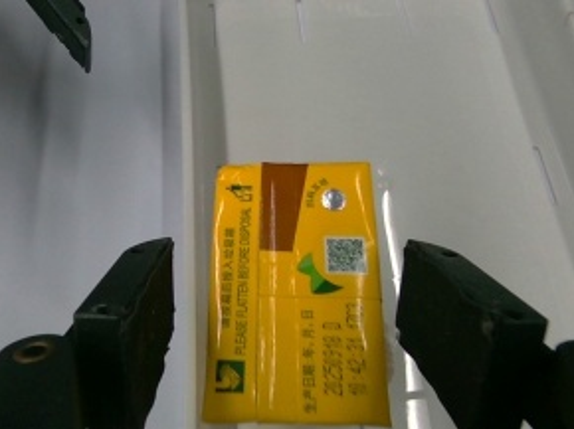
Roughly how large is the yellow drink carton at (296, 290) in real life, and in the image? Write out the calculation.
Actual size ~ 6.2 cm
Endpoints: (296, 165), (296, 424)
Size in the image = 424 - 165 = 259 px
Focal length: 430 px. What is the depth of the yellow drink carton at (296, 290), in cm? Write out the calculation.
Distance = focal length * actual size / size in the image = 430 * 6.2 / 259 = 10.3 cm
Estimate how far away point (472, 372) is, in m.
0.074
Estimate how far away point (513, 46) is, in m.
0.262
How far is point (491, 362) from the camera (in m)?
0.070
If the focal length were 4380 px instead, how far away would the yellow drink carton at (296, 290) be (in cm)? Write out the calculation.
Distance = focal length * actual size / size in the image = 4380 * 6.2 / 259 = 104.8 cm
